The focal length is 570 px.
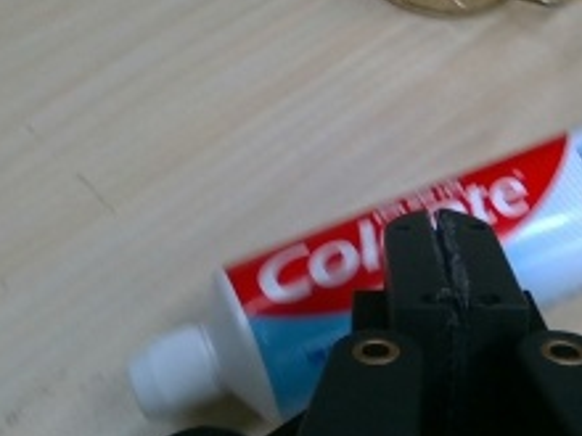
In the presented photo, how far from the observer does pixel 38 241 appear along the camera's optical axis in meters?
0.175

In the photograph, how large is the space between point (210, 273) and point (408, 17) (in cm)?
12.4

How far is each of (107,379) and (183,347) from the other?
2.8 centimetres

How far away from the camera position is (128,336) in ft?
0.524

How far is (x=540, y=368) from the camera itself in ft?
0.211

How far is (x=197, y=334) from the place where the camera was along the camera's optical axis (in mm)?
143

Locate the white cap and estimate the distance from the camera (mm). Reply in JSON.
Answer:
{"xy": [170, 371], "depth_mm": 139}

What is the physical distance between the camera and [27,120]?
0.197 metres

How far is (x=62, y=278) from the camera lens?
0.169 meters

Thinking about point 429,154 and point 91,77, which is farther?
point 91,77

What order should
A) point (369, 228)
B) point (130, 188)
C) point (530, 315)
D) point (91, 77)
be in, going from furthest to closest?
point (91, 77) → point (130, 188) → point (369, 228) → point (530, 315)

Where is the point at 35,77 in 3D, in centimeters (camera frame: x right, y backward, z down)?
(-8.4, -20.6, -4.7)

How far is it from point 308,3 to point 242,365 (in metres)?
0.145

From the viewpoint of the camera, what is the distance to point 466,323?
0.243 ft

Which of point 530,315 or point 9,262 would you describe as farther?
point 9,262

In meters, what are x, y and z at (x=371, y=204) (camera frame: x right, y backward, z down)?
(0.025, -0.175, -0.004)

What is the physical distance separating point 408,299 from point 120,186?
127mm

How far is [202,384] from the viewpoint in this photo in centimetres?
14.0
